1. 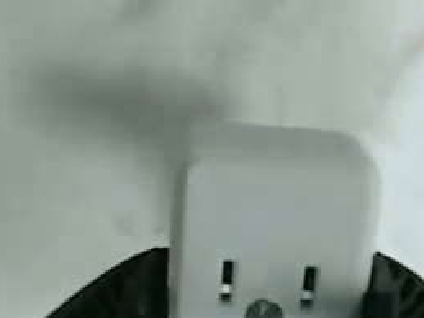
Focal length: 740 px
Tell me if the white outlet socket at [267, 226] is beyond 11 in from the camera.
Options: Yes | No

No

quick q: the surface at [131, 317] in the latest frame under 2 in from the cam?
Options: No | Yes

No

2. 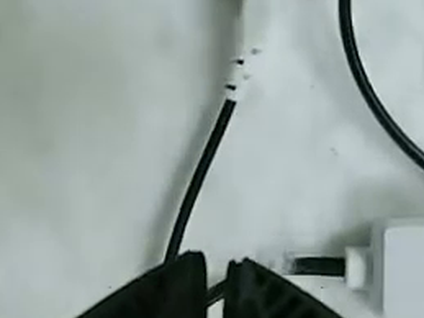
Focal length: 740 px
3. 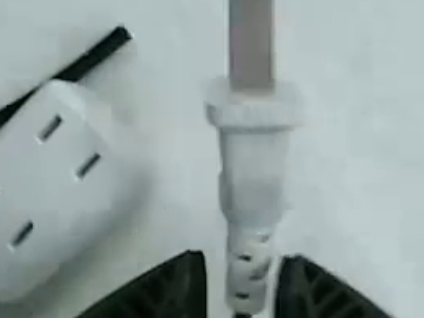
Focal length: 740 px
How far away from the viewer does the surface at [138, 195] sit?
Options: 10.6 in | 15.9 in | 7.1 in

7.1 in

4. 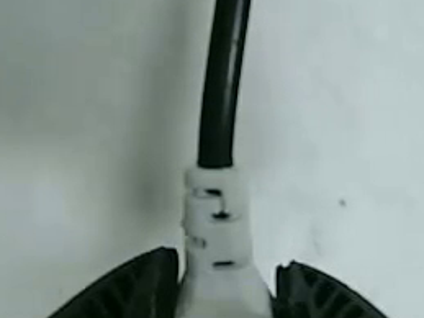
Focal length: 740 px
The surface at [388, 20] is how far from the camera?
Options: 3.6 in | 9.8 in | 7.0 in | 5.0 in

5.0 in

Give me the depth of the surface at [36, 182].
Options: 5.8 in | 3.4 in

5.8 in

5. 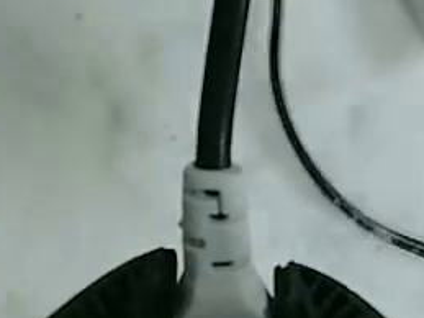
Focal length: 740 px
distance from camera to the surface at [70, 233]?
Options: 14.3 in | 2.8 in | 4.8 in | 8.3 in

8.3 in

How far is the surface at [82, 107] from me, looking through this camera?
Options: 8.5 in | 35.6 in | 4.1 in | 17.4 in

8.5 in

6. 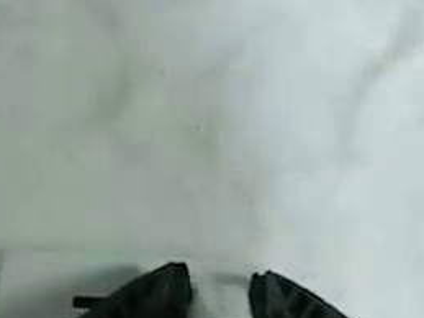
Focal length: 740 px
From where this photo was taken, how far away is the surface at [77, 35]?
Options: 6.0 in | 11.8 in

6.0 in

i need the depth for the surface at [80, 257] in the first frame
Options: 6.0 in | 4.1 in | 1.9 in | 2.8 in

6.0 in

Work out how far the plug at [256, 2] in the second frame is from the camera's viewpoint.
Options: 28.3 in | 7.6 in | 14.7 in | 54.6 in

7.6 in

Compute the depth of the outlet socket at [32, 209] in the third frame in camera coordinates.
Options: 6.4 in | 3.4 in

6.4 in

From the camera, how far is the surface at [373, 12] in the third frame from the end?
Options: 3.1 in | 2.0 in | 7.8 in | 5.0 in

5.0 in

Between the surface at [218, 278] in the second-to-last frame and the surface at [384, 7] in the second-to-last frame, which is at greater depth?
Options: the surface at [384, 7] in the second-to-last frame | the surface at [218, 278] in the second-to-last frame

the surface at [384, 7] in the second-to-last frame

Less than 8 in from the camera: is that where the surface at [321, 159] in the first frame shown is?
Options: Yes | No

Yes

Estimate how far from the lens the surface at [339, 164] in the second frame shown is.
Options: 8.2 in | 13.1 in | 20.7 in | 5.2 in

8.2 in

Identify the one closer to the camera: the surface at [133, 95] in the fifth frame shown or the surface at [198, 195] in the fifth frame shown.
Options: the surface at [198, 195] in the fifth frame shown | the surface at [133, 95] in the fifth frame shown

the surface at [198, 195] in the fifth frame shown

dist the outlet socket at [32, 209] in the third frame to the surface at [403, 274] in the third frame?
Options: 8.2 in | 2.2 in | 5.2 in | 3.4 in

3.4 in

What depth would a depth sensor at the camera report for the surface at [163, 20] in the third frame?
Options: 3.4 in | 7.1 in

7.1 in

